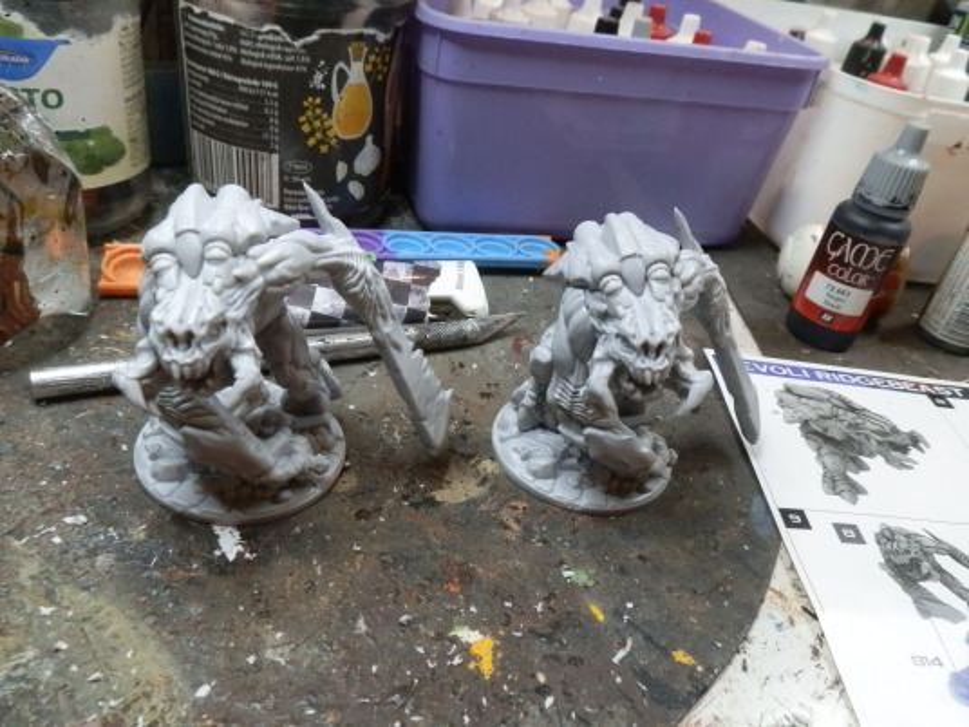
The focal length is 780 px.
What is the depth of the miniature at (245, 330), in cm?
17.0
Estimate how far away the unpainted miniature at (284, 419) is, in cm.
17.0
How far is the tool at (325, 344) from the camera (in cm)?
22.4
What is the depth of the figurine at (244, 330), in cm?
17.0
